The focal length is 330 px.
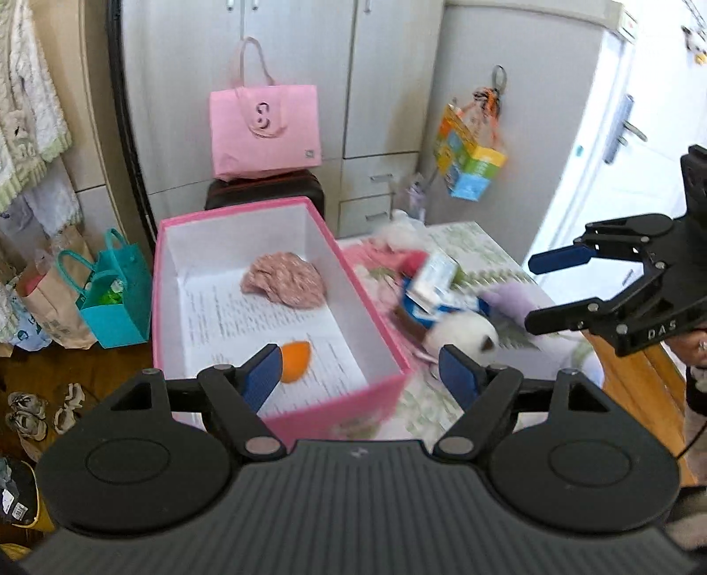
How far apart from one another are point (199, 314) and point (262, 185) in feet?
1.997

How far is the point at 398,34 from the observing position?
2.960 ft

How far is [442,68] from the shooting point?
41.00 inches

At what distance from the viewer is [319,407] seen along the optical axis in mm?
224

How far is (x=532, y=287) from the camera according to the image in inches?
20.60

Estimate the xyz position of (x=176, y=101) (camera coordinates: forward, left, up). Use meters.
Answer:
(0.758, 0.525, 0.496)

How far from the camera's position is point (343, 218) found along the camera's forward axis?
1.350 meters

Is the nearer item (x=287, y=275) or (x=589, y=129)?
(x=287, y=275)

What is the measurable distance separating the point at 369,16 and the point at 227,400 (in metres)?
1.131

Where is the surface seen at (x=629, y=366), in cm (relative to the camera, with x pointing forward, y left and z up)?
(113.6, -131.7, -45.8)

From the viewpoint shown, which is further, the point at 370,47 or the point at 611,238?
the point at 370,47

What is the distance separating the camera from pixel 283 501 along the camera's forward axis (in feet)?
0.139

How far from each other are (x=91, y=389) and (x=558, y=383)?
53.43 inches

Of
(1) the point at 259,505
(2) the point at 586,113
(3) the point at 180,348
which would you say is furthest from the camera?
(2) the point at 586,113

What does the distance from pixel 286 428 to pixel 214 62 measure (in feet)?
3.102

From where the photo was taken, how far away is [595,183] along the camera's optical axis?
0.748 meters

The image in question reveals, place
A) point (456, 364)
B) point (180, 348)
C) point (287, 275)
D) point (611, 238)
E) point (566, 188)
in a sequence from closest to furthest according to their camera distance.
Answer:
point (456, 364) < point (611, 238) < point (180, 348) < point (287, 275) < point (566, 188)

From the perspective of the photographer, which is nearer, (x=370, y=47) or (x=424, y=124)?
(x=370, y=47)

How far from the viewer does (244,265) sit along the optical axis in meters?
0.460

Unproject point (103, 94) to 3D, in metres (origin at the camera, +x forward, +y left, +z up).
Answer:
(0.741, 0.862, 0.603)

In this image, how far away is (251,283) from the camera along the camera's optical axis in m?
0.409

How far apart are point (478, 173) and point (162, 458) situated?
0.988 meters

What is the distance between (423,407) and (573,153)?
0.720 meters
